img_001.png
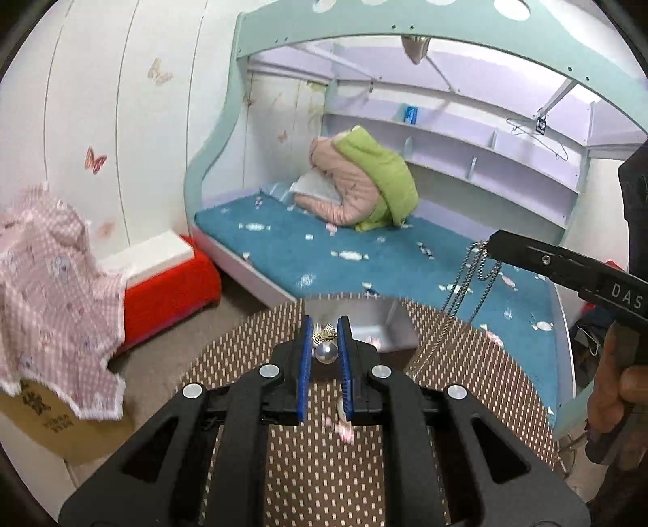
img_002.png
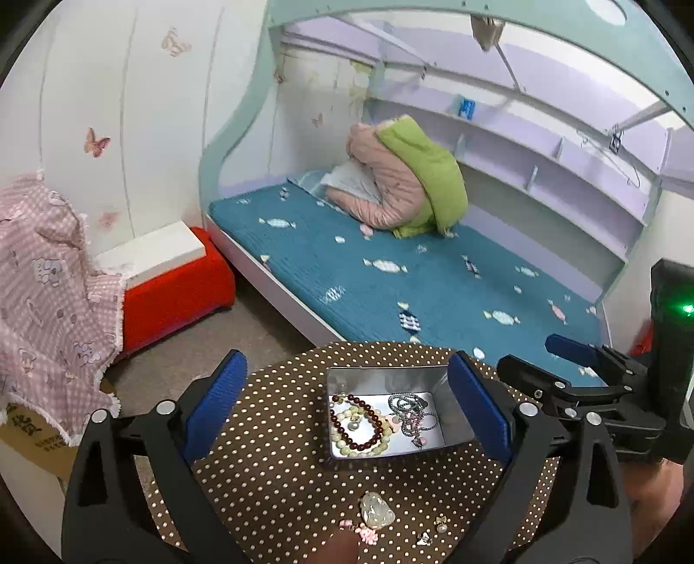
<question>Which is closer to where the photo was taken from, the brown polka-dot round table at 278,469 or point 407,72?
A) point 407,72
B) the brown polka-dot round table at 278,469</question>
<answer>B</answer>
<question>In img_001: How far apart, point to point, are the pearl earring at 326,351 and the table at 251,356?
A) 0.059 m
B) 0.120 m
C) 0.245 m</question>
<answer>C</answer>
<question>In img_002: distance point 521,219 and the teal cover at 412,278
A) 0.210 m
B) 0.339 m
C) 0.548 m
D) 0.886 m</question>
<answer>D</answer>
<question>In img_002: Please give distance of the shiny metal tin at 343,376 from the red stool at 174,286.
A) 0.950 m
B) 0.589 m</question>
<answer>A</answer>
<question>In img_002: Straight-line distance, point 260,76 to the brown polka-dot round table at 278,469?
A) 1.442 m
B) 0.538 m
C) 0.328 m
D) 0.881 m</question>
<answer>A</answer>
